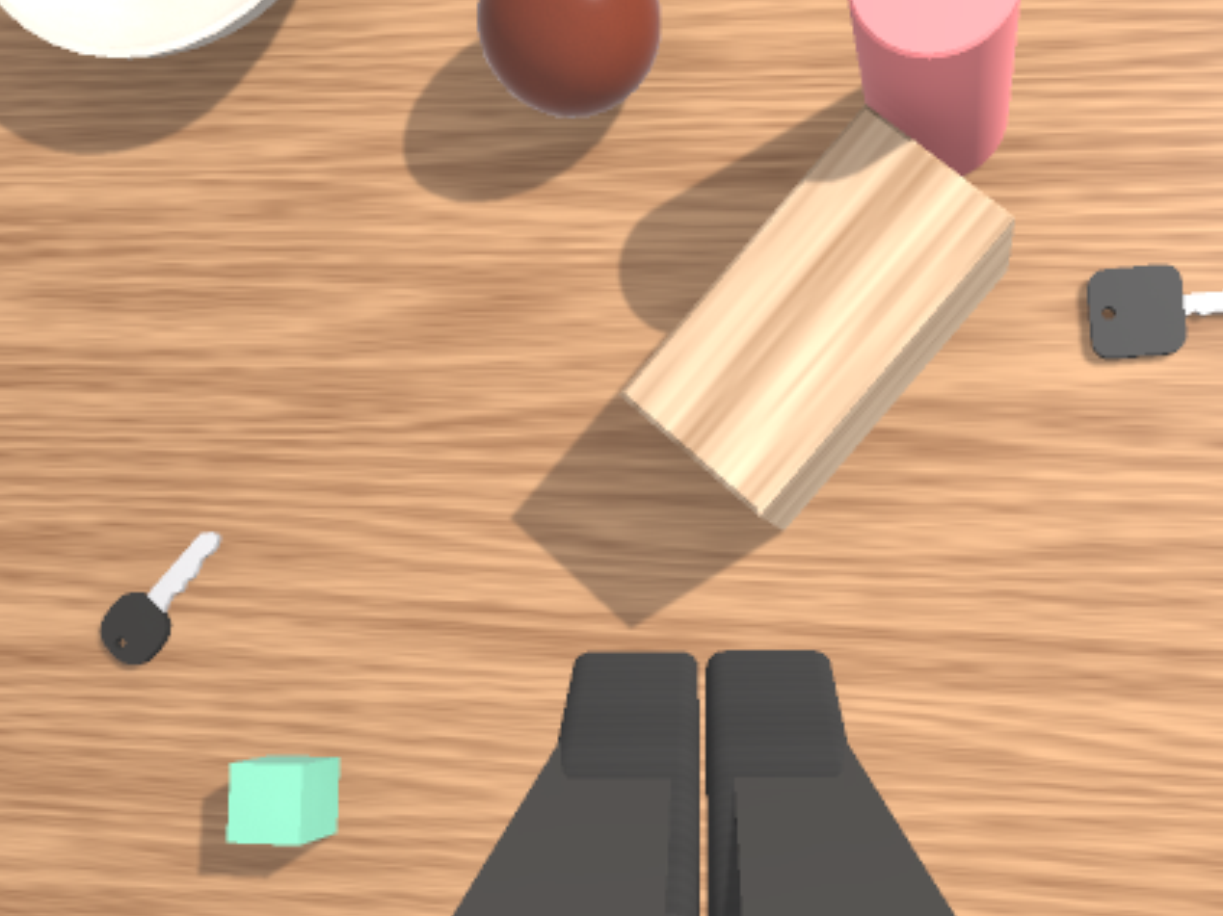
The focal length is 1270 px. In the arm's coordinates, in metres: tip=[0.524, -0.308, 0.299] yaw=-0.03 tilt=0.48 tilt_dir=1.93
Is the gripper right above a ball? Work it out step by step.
Ball: pixel (568, 18)
Where the gripper would land: (880, 657)
Gap right in the picture ≈ -0.083 m
Gap up in the picture ≈ 0.185 m
Picture right, in the arm's axes = (cos(yaw), sin(yaw)) = (cos(-0.03), sin(-0.03)) = (1.000, -0.030)
Picture up, in the arm's axes = (-sin(yaw), cos(yaw)) = (0.030, 1.000)
Move = gap right * picture right + gap up * picture up = -0.083 * (1.000, -0.030) + 0.185 * (0.030, 1.000) = (-0.077, 0.187) m
New position = tip + move = (0.524, -0.308) + (-0.077, 0.187) = (0.447, -0.121) m
Distance to move = sqrt((-0.077)^2 + 0.187^2) = 0.202 m
Lined up (within 0.02 m)? 0.202 >= 0.02, so no
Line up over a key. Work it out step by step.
Key: pixel (1155, 310)
Where the gripper would land: (880, 657)
Gap right in the picture ≈ 0.083 m
Gap up in the picture ≈ 0.103 m
Picture right, in the arm's axes = (cos(yaw), sin(yaw)) = (cos(-0.03), sin(-0.03)) = (1.000, -0.030)
Picture up, in the arm's axes = (-sin(yaw), cos(yaw)) = (0.030, 1.000)
Move = gap right * picture right + gap up * picture up = 0.083 * (1.000, -0.030) + 0.103 * (0.030, 1.000) = (0.086, 0.101) m
New position = tip + move = (0.524, -0.308) + (0.086, 0.101) = (0.610, -0.207) m
Distance to move = sqrt(0.086^2 + 0.101^2) = 0.133 m
Lined up already (within 0.02 m)? 0.133 >= 0.02, so no
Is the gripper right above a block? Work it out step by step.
Block: pixel (825, 316)
Where the gripper would land: (880, 657)
Gap right in the picture ≈ -0.010 m
Gap up in the picture ≈ 0.093 m
Picture right, in the arm's axes = (cos(yaw), sin(yaw)) = (cos(-0.03), sin(-0.03)) = (1.000, -0.030)
Picture up, in the arm's axes = (-sin(yaw), cos(yaw)) = (0.030, 1.000)
Move = gap right * picture right + gap up * picture up = -0.010 * (1.000, -0.030) + 0.093 * (0.030, 1.000) = (-0.007, 0.093) m
New position = tip + move = (0.524, -0.308) + (-0.007, 0.093) = (0.517, -0.215) m
Distance to move = sqrt((-0.007)^2 + 0.093^2) = 0.093 m
Lined up (within 0.02 m)? 0.093 >= 0.02, so no
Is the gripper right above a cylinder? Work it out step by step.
Cylinder: pixel (938, 21)
Where the gripper would land: (880, 657)
Gap right in the picture ≈ 0.022 m
Gap up in the picture ≈ 0.156 m
Picture right, in the arm's axes = (cos(yaw), sin(yaw)) = (cos(-0.03), sin(-0.03)) = (1.000, -0.030)
Picture up, in the arm's axes = (-sin(yaw), cos(yaw)) = (0.030, 1.000)
Move = gap right * picture right + gap up * picture up = 0.022 * (1.000, -0.030) + 0.156 * (0.030, 1.000) = (0.027, 0.155) m
New position = tip + move = (0.524, -0.308) + (0.027, 0.155) = (0.551, -0.153) m
Distance to move = sqrt(0.027^2 + 0.155^2) = 0.157 m
Lined up (within 0.02 m)? 0.157 >= 0.02, so no
